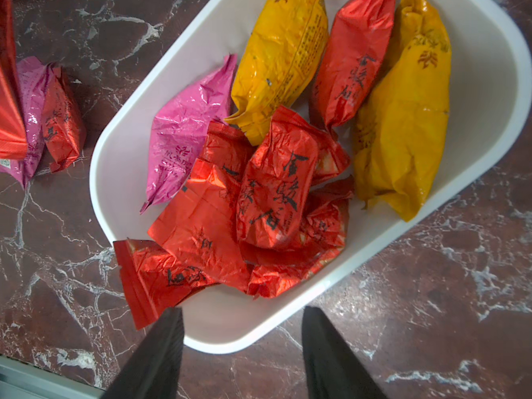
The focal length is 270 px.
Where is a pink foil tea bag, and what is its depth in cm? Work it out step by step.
Pixel: (200, 104)
Edges: (147, 184), (231, 54)
Size in the image = √((231 − 147)² + (184 − 54)²) = 155 px
Real size ≈ 10.2 cm
Depth = focal length × real size ÷ size in the image = 270 × 10.2 ÷ 155 = 17.8 cm
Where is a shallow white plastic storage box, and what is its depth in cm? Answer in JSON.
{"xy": [227, 321], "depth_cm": 17.9}
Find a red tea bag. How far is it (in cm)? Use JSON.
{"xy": [64, 134], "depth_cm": 25.7}
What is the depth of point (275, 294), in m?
0.160
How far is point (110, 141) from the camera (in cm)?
19.2
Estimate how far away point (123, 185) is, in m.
0.207
